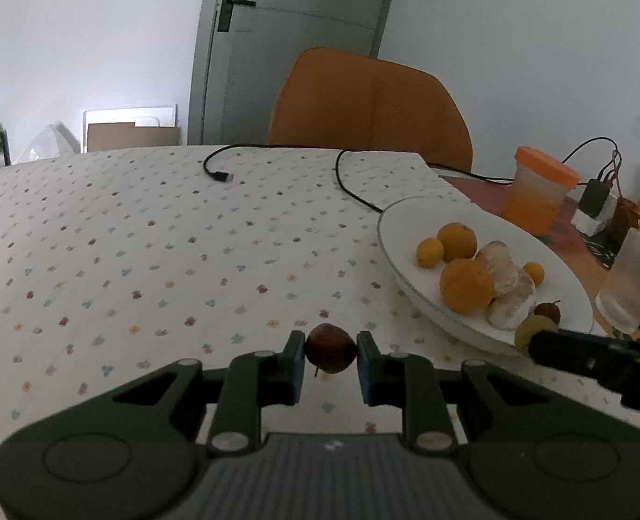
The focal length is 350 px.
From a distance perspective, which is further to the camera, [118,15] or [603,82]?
[118,15]

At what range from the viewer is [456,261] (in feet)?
0.835

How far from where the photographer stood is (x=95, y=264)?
0.233 meters

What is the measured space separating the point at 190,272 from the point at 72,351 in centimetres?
10.8

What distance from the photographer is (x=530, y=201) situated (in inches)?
16.64

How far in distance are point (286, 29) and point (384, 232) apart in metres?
1.541

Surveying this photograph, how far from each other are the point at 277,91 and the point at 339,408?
1660 mm

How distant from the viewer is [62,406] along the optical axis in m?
0.139

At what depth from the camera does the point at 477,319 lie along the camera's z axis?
0.828 ft

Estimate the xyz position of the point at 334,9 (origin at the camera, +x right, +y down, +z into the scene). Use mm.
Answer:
(57, -1211, 1373)

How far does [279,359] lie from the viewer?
115mm

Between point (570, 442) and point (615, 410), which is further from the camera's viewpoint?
point (615, 410)

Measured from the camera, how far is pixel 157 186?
0.346m

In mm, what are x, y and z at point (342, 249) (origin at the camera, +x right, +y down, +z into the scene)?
(20, -9, 307)

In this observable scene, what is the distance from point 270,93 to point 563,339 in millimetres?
1683

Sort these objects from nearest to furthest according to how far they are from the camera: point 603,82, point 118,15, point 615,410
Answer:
point 615,410 < point 603,82 < point 118,15

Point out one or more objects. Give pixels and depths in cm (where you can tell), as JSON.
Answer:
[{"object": "green fruit", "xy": [525, 331], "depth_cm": 16.9}, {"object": "white plate", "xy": [397, 230], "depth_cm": 29.7}, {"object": "orange-lidded cup", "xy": [540, 188], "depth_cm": 40.3}, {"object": "black cable", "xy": [344, 189]}, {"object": "small dark red fruit", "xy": [331, 348], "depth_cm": 14.4}, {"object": "orange chair", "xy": [369, 104], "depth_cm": 72.3}]

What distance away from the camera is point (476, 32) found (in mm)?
965
